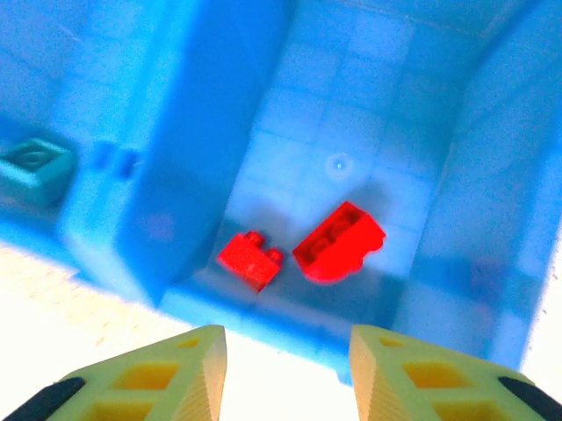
The red lego located at (332, 253) and the bin located at (213, 120), which one is more close to the robot fingers?
The red lego.
